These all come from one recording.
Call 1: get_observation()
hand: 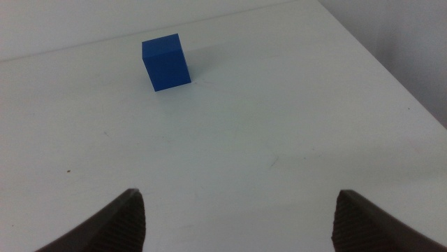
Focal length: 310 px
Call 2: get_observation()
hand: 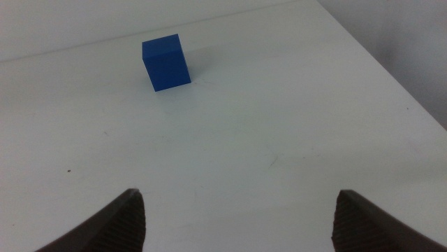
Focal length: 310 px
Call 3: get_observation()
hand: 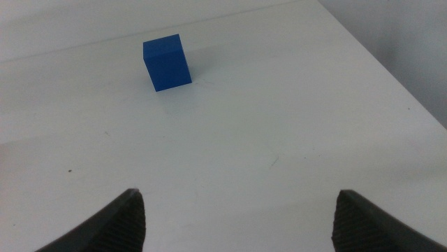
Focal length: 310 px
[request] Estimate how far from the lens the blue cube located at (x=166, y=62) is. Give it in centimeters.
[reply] 41.1 cm
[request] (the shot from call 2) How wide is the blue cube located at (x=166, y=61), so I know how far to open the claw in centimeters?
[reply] 5.1 cm
